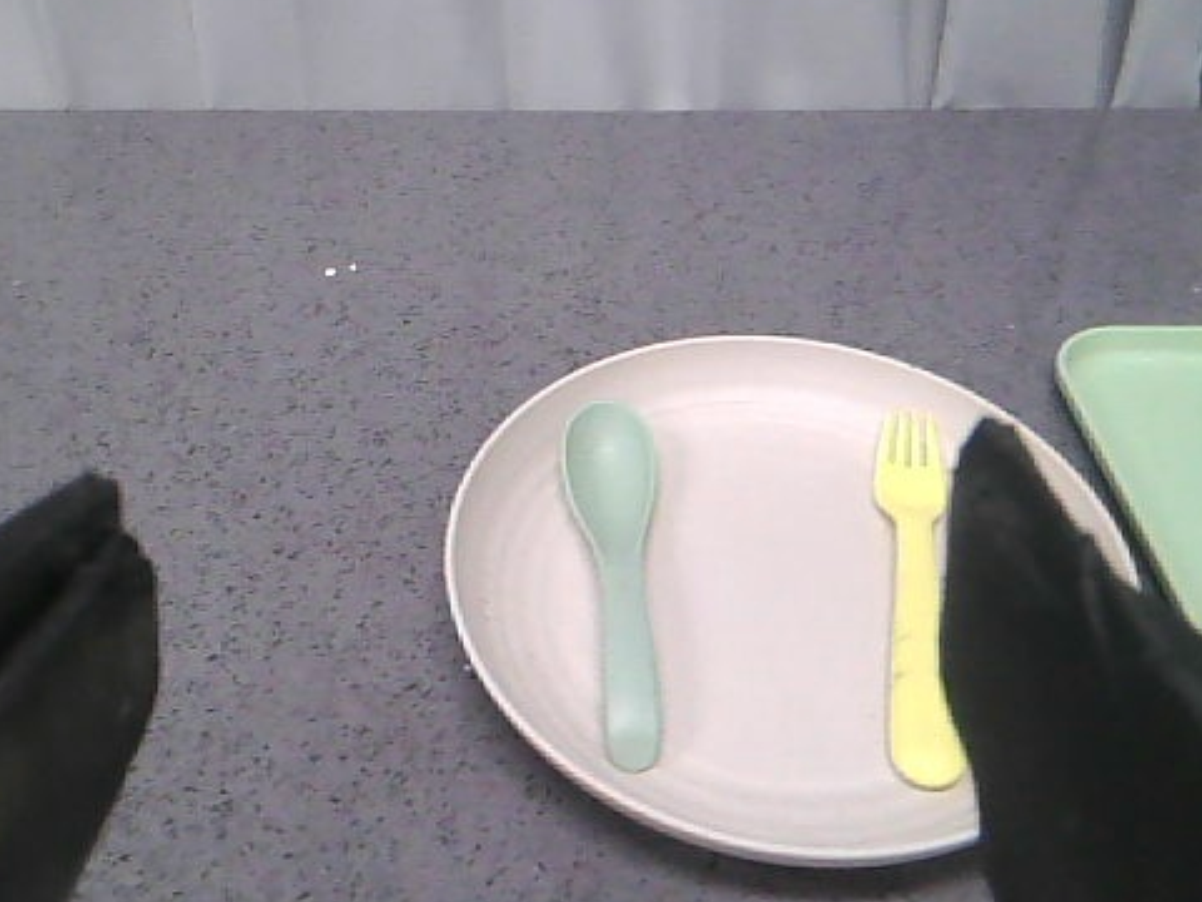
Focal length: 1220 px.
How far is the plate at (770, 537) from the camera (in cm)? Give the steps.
Physical span ≈ 15.1 cm
Edges: (446, 572), (888, 609)
Span in the image = √((888 − 446)² + (609 − 572)²) = 444 px
Depth = focal length × physical span / span in the image = 1220 × 15.1 / 444 = 41.5 cm
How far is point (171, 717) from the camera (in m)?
0.387
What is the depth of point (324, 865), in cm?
34.8
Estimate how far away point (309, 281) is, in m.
0.595
